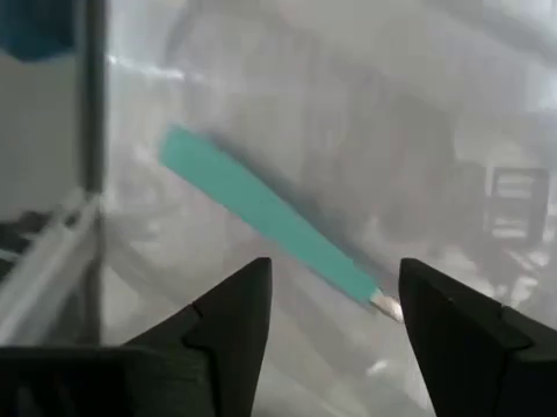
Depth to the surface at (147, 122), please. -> 184 mm.
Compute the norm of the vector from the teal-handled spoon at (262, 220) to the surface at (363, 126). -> 58 mm.
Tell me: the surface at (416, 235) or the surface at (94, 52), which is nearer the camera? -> The surface at (416, 235).
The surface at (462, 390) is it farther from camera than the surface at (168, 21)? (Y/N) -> N.
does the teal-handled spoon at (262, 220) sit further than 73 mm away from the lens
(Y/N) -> Y.
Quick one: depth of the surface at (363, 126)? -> 151 mm.
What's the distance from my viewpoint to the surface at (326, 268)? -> 159 mm.
